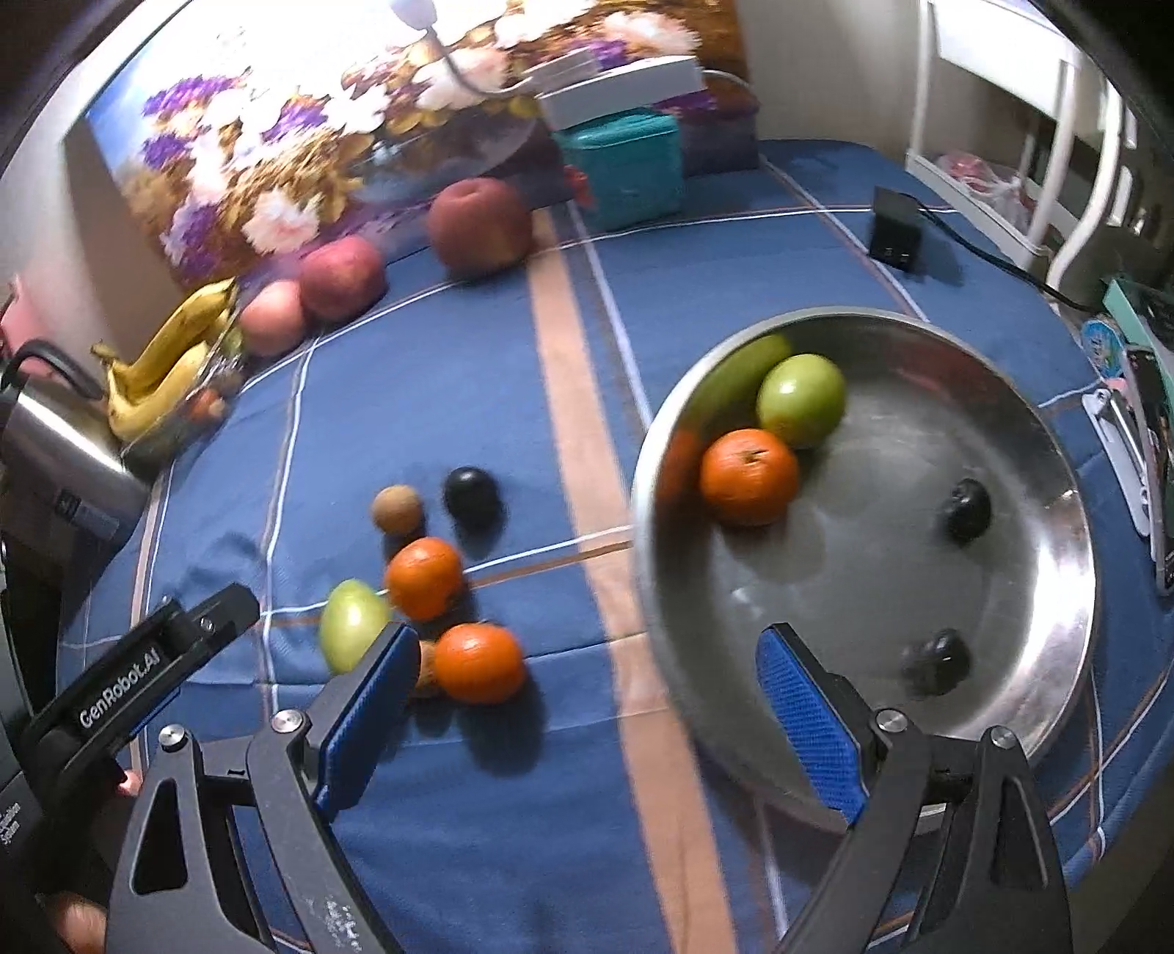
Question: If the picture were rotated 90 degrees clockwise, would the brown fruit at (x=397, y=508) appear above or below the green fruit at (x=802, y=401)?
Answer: Above

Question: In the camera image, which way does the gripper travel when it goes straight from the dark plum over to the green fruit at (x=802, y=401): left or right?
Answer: Right

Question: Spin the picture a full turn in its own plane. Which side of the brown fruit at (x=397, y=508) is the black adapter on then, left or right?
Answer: Right

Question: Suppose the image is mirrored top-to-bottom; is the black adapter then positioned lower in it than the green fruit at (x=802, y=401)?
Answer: Yes

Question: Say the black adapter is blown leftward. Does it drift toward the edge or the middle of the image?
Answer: The middle

